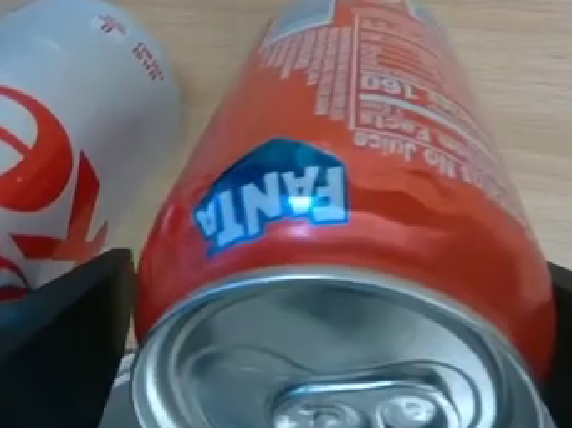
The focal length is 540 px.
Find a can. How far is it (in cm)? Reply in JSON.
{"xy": [343, 321], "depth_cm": 6.4}
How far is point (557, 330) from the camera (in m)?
0.087
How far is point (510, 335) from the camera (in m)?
0.064
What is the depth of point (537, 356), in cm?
7.0
